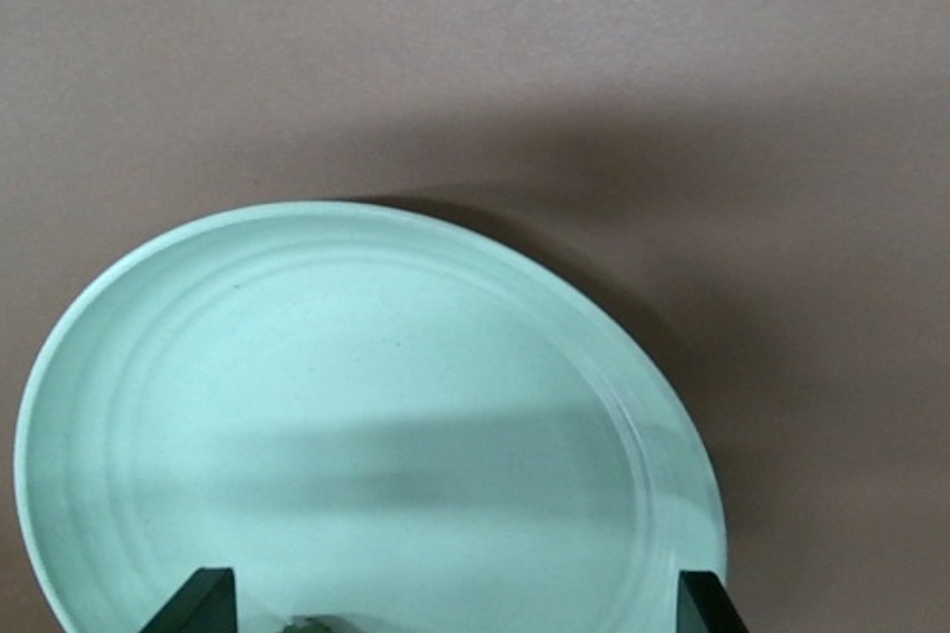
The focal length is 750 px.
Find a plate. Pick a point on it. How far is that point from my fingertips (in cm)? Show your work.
Where the fingertips would meet: at (459, 586), depth ≈ 16.4 cm
Plate: at (366, 410), depth ≈ 21.2 cm
Ahead = object depth - fingertip depth = 21.2 - 16.4 = 4.8 cm
Right of the fingertips ≈ -2.9 cm
Down from the fingertips ≈ -3.2 cm
Total distance = sqrt(ahead^2 + right^2 + down^2) = sqrt(4.8^2 + (-2.9)^2 + (-3.2)^2) = 6.5 cm
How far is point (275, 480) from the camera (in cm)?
22.4
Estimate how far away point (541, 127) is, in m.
0.186
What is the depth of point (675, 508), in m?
0.198
